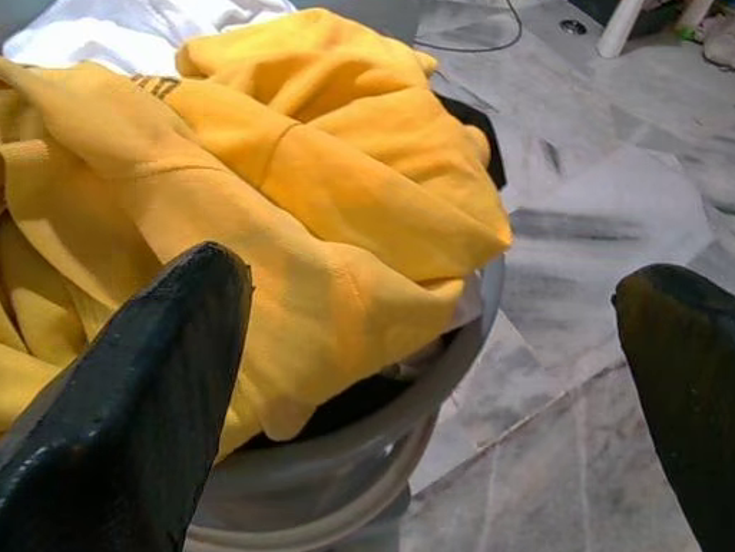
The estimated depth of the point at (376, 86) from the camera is 29.0 cm.
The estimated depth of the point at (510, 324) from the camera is 104.3 cm.
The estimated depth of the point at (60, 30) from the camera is 38.7 cm.
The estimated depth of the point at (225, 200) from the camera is 23.3 cm.
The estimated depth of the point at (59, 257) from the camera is 24.1 cm.
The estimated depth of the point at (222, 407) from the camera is 9.1 cm.
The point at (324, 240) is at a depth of 24.1 cm.
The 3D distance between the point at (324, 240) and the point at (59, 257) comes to 10.9 cm.
